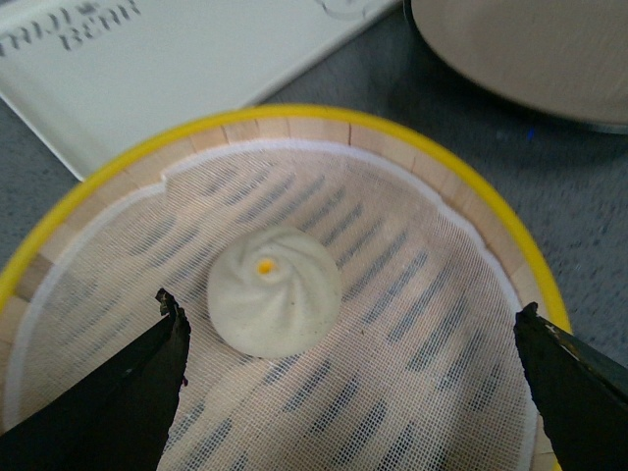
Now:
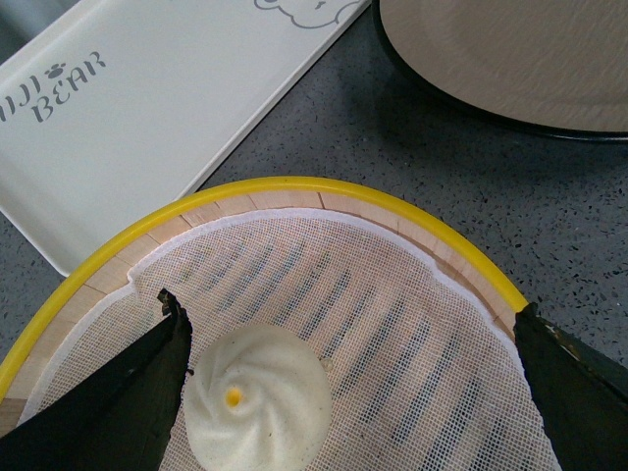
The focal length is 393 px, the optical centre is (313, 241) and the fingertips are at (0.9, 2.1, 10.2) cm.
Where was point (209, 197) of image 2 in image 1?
[253, 114]
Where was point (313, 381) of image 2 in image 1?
[331, 270]
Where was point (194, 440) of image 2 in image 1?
[219, 306]
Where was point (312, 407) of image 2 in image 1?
[330, 290]
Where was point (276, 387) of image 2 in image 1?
[302, 266]
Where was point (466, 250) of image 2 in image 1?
[474, 179]
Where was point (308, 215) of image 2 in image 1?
[333, 150]
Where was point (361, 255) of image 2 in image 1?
[375, 190]
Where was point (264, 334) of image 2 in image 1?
[291, 229]
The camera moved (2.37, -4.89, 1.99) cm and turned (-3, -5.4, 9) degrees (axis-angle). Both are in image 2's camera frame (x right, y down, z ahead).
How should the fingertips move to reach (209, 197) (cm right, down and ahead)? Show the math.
Same point in image 1: (253, 114)
Lens distortion: small
Corrected for the turn = (253, 114) rotated by (3, 5.4, -9) degrees = (269, 101)
Shift in y = 101 − 197 = -96 px
Pixels from centre = 101 − 241 = -140 px
Depth = (focal length × move down − pixels from centre × move ahead) ÷ shift = (393 × (-4.89) − (-140) × 1.99) ÷ (-96) = (-1921.77 − (-278.6)) ÷ (-96) = -1643.17 ÷ (-96) = 17.1 cm
Right of the camera = (x − centre x) × depth ÷ focal length = (209 − 313) × 17.1 ÷ 393 = -4.5 cm
Down from the camera = (y − centre y) × depth ÷ focal length = (197 − 241) × 17.1 ÷ 393 = -1.9 cm
Offset = (right, down, depth) − fingertips = (-4.5, -1.9, 17.1) − (0.9, 2.1, 10.2) = (-5.4, -4.0, 6.9) cm
If I closed now, would that point be between the fingertips? no
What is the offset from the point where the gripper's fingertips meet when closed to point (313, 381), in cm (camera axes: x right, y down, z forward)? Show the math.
Same point in image 1: (331, 270)
Lens distortion: small
Corrected for the turn = (331, 270) rotated by (3, 5.4, -9) degrees = (371, 244)
Shift in y = 244 − 381 = -137 px
Pixels from centre = 244 − 241 = 3 px
Depth = (focal length × move down − pixels from centre × move ahead) ÷ shift = (393 × (-4.89) − 3 × 1.99) ÷ (-137) = (-1921.77 − 5.97) ÷ (-137) = -1927.74 ÷ (-137) = 14.1 cm
Right of the camera = (x − centre x) × depth ÷ focal length = (313 − 313) × 14.1 ÷ 393 = 0.0 cm
Down from the camera = (y − centre y) × depth ÷ focal length = (381 − 241) × 14.1 ÷ 393 = 5.0 cm
Offset = (right, down, depth) − fingertips = (0.0, 5.0, 14.1) − (0.9, 2.1, 10.2) = (-0.9, 2.9, 3.9) cm
If I closed now, would that point be between the fingertips? no
